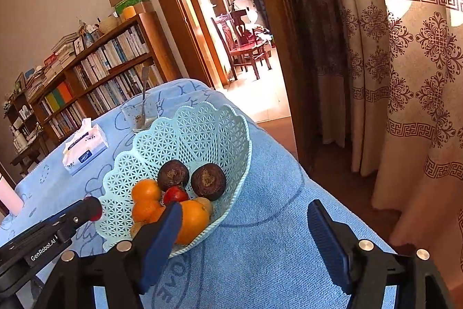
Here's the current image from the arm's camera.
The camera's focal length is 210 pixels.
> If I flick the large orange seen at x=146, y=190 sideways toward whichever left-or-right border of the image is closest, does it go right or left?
left
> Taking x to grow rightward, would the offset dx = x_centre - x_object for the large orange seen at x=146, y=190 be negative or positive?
positive
